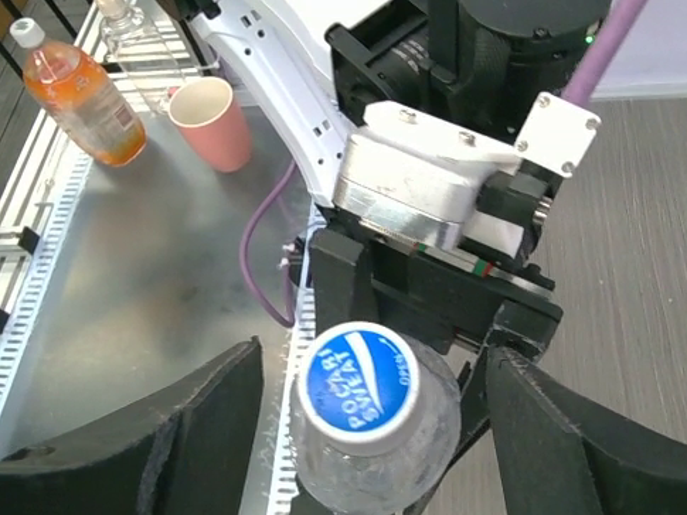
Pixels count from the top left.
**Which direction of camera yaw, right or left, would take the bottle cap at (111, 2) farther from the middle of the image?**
Right.

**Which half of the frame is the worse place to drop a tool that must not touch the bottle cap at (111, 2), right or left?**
Left.

